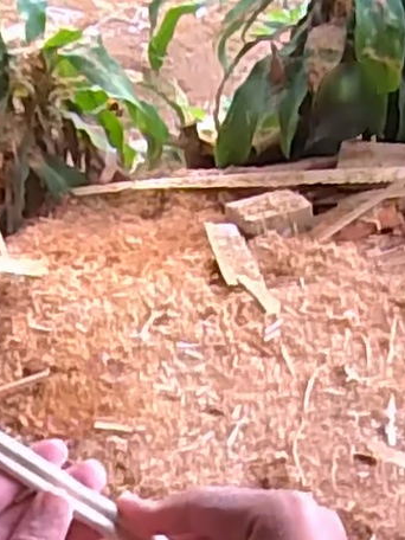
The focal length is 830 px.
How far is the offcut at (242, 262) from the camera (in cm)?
125.2
